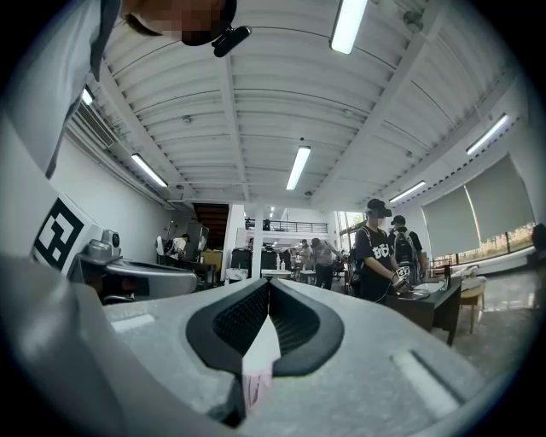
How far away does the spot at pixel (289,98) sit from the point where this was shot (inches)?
Roughly 48.7 in.

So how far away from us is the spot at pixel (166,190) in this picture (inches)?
Roughly 130.2 in.

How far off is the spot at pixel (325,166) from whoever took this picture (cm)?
Roughly 238.0 cm.

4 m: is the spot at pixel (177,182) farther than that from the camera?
No.

